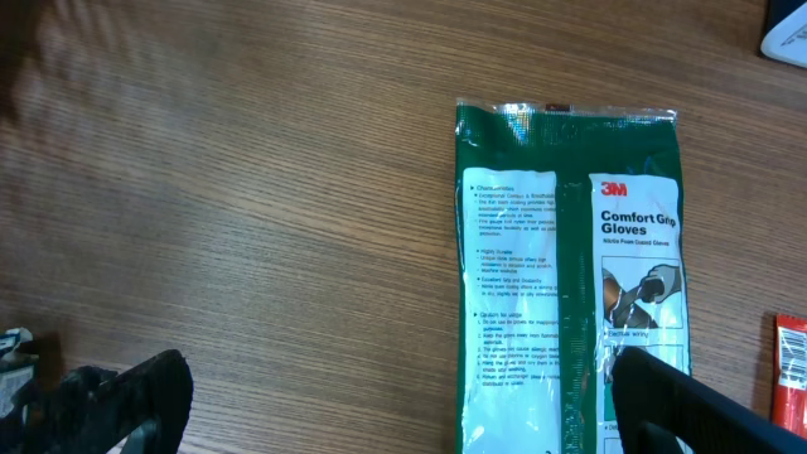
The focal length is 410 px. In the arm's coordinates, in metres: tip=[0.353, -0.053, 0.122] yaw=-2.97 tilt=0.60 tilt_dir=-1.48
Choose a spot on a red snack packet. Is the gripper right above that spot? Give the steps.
Red snack packet: pixel (788, 386)
Spot straight below the gripper: (389, 323)
Error right in the image ≈ 0.226 m
Error up in the image ≈ -0.035 m
Image right, in the arm's axes = (cos(yaw), sin(yaw)) = (cos(-2.97), sin(-2.97)) = (-0.985, -0.171)
Image up, in the arm's axes = (-sin(yaw), cos(yaw)) = (0.171, -0.985)
Move = error right × image right + error up × image up = 0.226 × (-0.985, -0.171) + (-0.035) × (0.171, -0.985) = (-0.229, -0.004) m
Goal = tip + move = (0.353, -0.053) + (-0.229, -0.004) = (0.124, -0.057) m
Length of the move = √((-0.229)² + (-0.004)²) = 0.229 m
Lined up (within 0.02 m)? 0.229 ≥ 0.02, so no
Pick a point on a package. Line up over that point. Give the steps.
Package: pixel (570, 193)
Spot straight below the gripper: (389, 323)
Error right in the image ≈ 0.101 m
Error up in the image ≈ 0.073 m
Image right, in the arm's axes = (cos(yaw), sin(yaw)) = (cos(-2.97), sin(-2.97)) = (-0.985, -0.171)
Image up, in the arm's axes = (-sin(yaw), cos(yaw)) = (0.171, -0.985)
Move = error right × image right + error up × image up = 0.101 × (-0.985, -0.171) + 0.073 × (0.171, -0.985) = (-0.087, -0.089) m
Goal = tip + move = (0.353, -0.053) + (-0.087, -0.089) = (0.266, -0.142) m
Length of the move = √((-0.087)² + (-0.089)²) = 0.124 m
Lined up before the move (within 0.02 m)? 0.124 ≥ 0.02, so no
